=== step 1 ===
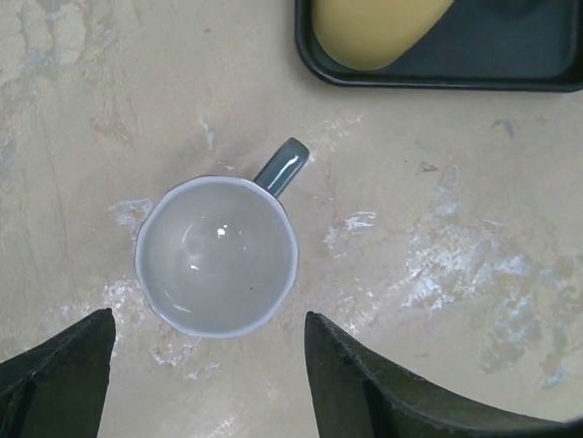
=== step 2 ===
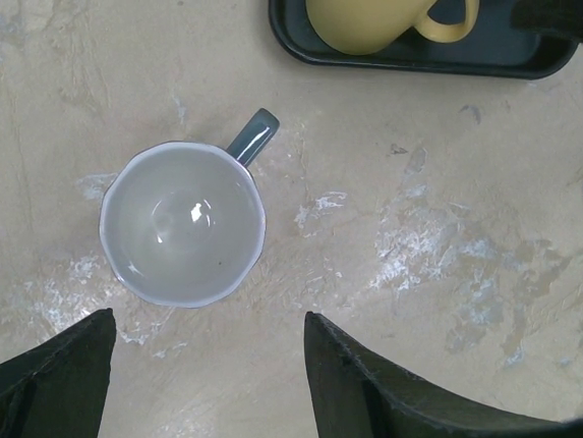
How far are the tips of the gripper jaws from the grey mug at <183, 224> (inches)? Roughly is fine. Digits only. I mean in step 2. 5
